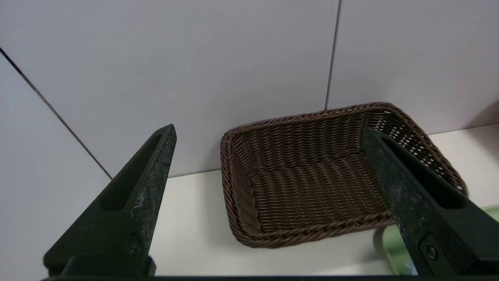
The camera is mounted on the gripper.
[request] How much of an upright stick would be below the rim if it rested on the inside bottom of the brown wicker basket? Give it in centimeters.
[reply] 9.6 cm.
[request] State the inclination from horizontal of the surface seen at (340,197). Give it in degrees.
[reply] 1°.
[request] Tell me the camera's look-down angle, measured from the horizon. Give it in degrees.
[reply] 45°.
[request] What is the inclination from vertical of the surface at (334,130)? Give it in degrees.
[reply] 7°.
